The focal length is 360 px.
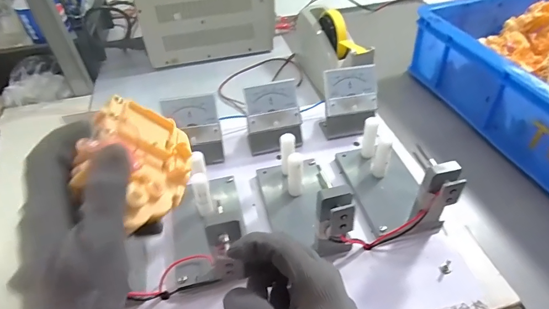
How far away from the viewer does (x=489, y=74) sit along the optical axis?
1.728ft

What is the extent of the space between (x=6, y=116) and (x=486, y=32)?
2.888 ft

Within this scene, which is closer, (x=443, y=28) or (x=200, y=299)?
(x=200, y=299)

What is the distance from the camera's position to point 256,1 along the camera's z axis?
693 millimetres

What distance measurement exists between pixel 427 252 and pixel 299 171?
139 mm

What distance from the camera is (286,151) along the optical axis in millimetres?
382

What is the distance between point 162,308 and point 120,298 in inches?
5.04

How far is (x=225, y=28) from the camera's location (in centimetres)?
72.3

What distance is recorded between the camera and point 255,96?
42.4 centimetres

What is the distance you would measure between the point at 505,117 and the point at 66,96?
0.72m

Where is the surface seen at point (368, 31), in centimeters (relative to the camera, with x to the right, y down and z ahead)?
(27.3, -35.6, 105.6)

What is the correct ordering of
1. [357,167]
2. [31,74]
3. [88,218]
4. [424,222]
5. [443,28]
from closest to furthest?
[88,218], [424,222], [357,167], [443,28], [31,74]

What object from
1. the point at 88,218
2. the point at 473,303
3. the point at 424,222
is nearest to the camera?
the point at 88,218

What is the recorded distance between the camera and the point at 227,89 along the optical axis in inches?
26.06

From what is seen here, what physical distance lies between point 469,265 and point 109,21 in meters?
0.85

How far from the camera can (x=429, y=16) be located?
23.61 inches

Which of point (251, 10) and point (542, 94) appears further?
point (251, 10)

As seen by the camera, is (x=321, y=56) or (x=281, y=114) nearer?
(x=281, y=114)

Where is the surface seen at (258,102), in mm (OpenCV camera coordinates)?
(-18, -60, 426)

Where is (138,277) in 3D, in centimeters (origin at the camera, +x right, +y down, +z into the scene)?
(-12.0, 10.8, 32.2)

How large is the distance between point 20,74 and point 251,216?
1.726 feet

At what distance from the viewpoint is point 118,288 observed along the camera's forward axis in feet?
0.62

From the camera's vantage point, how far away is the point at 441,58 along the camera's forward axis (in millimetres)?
612
